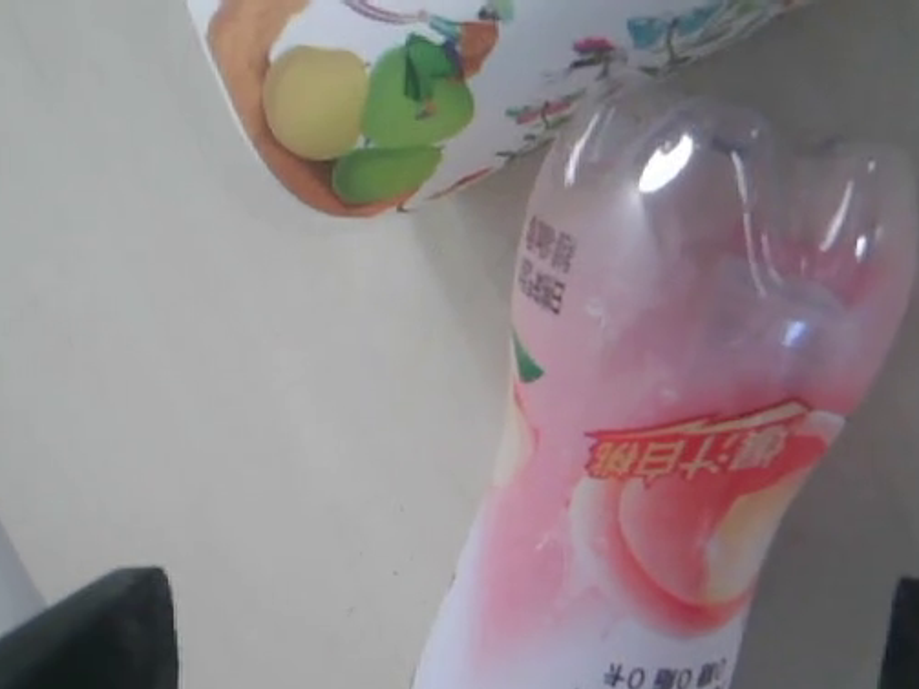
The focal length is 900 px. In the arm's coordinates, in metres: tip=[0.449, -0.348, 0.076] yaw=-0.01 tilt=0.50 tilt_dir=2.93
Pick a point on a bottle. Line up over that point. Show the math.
Bottle: at (715, 275)
Spot straight below the gripper: (644, 538)
Error right in the picture ≈ 0.010 m
Error up in the picture ≈ 0.044 m
Picture right, in the arm's axes = (cos(yaw), sin(yaw)) = (cos(-0.01), sin(-0.01)) = (1.000, -0.010)
Picture up, in the arm's axes = (-sin(yaw), cos(yaw)) = (0.010, 1.000)
Move = error right · picture right + error up · picture up = 0.010 · (1.000, -0.010) + 0.044 · (0.010, 1.000) = (0.010, 0.044) m
Goal = tip + move = (0.449, -0.348) + (0.010, 0.044) = (0.459, -0.304) m
Length of the move = √(0.010² + 0.044²) = 0.045 m
Lined up already (within 0.02 m)? 0.045 ≥ 0.02, so no
